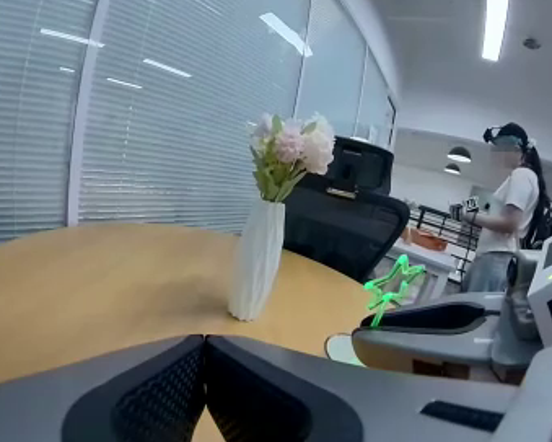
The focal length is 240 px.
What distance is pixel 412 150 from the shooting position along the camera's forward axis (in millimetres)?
4479

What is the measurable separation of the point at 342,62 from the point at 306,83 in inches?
25.67

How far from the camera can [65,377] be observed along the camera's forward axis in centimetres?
5.2

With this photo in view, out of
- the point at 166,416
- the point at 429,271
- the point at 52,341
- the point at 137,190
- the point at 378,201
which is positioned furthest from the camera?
the point at 429,271

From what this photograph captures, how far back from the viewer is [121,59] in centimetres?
56.2

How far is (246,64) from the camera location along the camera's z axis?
0.995m

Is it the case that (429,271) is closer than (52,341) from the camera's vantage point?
No

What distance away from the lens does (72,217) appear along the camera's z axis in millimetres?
579

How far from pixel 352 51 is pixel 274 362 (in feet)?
8.109

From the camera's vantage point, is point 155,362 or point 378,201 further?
point 378,201

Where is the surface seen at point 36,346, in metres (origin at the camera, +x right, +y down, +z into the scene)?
(-0.287, 0.167, 0.196)

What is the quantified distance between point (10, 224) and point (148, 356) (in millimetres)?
758

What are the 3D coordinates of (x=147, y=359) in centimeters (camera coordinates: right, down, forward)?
(-4.5, 5.3, 7.6)

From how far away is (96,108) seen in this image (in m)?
0.554

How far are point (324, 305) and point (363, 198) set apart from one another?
43.0 cm

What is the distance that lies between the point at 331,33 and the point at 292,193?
1.447 metres

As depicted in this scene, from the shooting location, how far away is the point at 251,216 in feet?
1.290

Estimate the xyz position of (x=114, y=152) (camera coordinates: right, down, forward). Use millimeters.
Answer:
(-496, -219, 643)

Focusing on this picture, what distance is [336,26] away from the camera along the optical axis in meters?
1.593

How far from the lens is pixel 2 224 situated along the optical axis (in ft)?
1.345

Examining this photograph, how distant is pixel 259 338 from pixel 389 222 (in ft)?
2.232

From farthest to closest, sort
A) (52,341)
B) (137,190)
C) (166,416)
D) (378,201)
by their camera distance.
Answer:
(378,201), (137,190), (52,341), (166,416)

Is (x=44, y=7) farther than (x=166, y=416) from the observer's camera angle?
Yes
